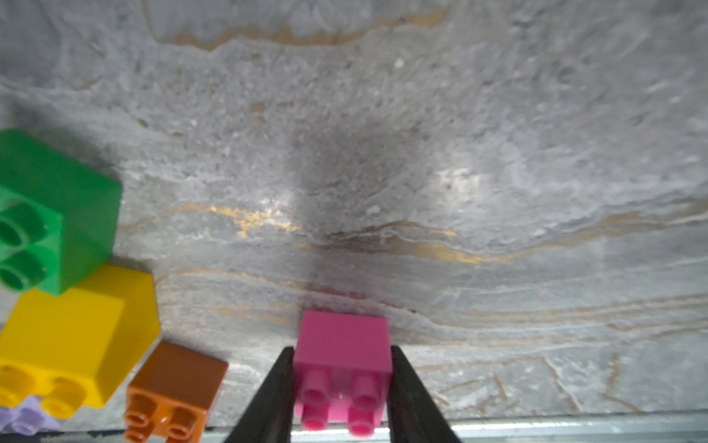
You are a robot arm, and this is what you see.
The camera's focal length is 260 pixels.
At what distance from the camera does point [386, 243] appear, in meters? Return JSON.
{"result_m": 0.083}
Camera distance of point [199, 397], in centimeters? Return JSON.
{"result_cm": 10.2}
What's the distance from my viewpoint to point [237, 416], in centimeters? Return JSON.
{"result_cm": 13.6}
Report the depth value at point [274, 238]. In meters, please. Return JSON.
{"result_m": 0.083}
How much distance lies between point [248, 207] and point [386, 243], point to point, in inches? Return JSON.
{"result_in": 1.8}
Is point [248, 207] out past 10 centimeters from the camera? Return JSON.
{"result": false}
